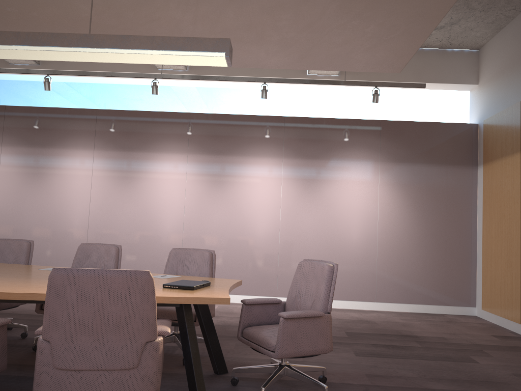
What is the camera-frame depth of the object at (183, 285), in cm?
315.9
